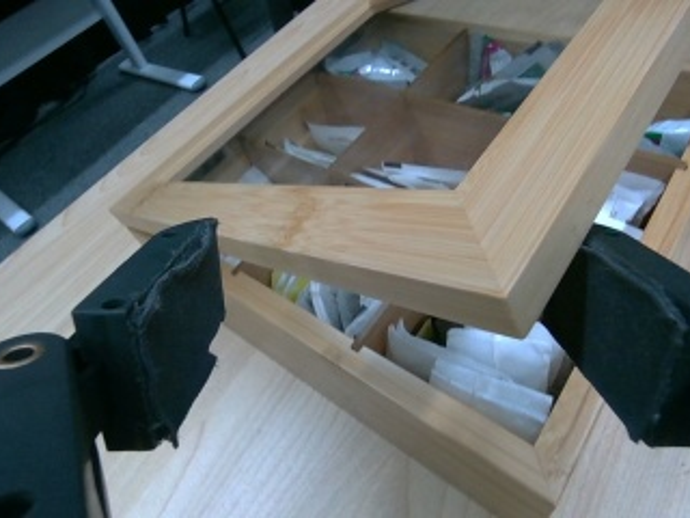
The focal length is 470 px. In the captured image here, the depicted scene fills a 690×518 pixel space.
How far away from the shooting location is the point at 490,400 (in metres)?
0.154

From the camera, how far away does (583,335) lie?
79 millimetres

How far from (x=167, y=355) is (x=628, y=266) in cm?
6.9

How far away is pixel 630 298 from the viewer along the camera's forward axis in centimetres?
6.6

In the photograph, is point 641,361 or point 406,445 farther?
point 406,445

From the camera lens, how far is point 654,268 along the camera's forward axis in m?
0.066

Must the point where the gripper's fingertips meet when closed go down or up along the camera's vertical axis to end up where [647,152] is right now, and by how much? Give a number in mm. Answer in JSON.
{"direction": "up", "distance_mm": 48}

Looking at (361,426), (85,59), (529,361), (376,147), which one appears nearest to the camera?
(529,361)

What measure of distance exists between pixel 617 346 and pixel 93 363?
0.075 m

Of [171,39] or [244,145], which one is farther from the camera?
[171,39]

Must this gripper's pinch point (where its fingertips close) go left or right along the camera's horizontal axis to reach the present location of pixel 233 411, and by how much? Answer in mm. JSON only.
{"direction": "left", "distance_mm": 71}

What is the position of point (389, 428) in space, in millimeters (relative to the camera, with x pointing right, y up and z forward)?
(19, -73, 202)

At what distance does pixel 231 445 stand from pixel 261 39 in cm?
198.0

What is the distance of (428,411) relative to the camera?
155 mm

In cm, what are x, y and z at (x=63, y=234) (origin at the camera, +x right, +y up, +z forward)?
(-22.5, 2.0, 37.6)

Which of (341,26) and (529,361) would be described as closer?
(529,361)

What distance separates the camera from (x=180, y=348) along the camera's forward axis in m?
0.074

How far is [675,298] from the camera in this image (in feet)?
0.192

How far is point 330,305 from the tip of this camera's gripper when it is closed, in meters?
0.099

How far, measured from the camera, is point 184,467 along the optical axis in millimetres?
238

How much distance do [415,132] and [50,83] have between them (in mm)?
2205

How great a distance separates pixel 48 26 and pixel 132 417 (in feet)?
7.012

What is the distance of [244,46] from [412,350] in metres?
2.022

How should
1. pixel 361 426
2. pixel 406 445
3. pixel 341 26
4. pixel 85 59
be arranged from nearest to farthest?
pixel 406 445
pixel 361 426
pixel 341 26
pixel 85 59

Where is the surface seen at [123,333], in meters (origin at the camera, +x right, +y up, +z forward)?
(-0.029, -0.010, 0.061)

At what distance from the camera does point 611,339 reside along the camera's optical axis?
0.071 meters

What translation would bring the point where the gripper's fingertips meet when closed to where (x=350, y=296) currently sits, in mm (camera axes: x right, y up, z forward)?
(-9, -15, 95)
